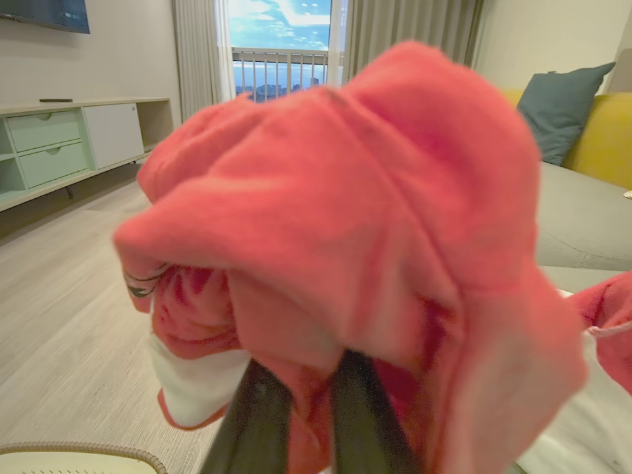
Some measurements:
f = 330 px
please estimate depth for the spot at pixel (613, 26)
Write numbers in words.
One hundred fifty-seven centimetres

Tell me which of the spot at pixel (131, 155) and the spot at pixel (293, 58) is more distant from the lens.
The spot at pixel (293, 58)

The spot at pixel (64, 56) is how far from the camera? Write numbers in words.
One hundred eighty-two centimetres

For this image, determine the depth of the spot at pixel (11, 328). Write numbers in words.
Eighty-three centimetres

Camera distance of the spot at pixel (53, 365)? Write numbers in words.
Seventy-three centimetres

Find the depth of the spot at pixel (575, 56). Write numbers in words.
One hundred eighty-four centimetres

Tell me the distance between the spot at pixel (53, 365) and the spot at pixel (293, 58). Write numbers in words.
Three hundred fifty-six centimetres

